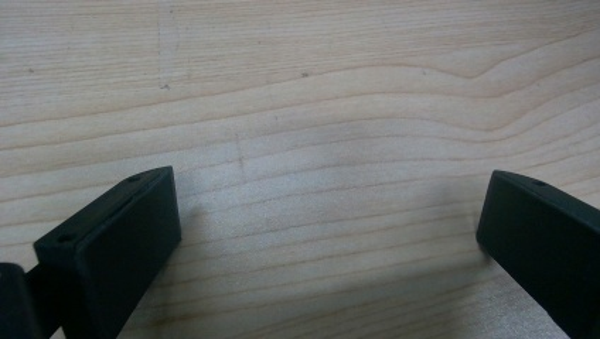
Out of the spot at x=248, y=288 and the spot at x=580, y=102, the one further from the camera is the spot at x=580, y=102.
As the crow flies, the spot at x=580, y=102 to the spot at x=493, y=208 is 8 cm.
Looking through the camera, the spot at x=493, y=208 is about 8 cm away.
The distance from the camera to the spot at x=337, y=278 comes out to 9 cm.
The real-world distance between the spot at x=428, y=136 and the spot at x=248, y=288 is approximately 8 cm.
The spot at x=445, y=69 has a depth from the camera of 13 cm.
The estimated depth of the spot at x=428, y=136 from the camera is 11 cm.
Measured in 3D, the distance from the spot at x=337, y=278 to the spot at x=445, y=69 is 10 cm.
